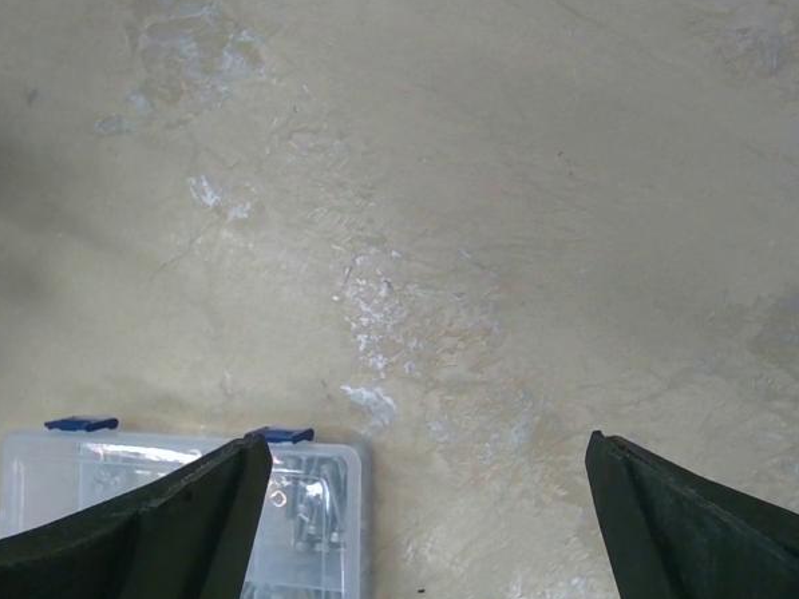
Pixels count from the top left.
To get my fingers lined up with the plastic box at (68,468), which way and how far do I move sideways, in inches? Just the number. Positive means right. -7.6
